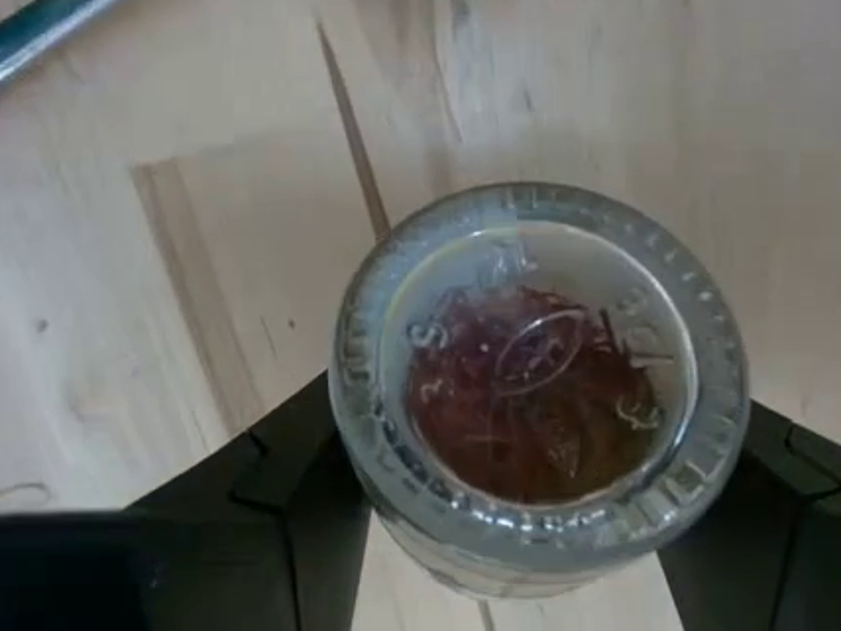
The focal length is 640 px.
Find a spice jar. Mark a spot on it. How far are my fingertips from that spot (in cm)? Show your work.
Where the fingertips would meet: pixel (513, 382), depth ≈ 10.9 cm
Spice jar: pixel (539, 374), depth ≈ 7.0 cm
Ahead = object depth - fingertip depth = 7.0 - 10.9 = -3.9 cm
Right of the fingertips ≈ -0.1 cm
Down from the fingertips ≈ -0.8 cm
Total distance = sqrt(ahead^2 + right^2 + down^2) = sqrt((-3.9)^2 + (-0.1)^2 + (-0.8)^2) = 4.0 cm
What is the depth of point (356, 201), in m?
0.11
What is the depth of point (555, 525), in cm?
6.3
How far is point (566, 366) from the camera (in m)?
0.07
